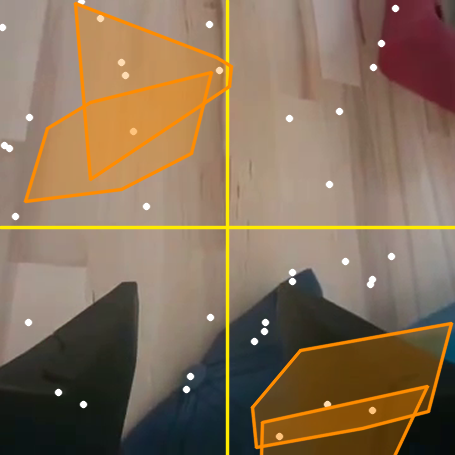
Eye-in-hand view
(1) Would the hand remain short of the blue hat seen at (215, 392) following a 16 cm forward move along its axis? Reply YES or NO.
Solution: NO
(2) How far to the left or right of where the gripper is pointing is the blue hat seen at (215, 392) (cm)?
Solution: right 1.3
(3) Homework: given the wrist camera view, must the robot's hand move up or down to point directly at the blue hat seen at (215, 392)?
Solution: down
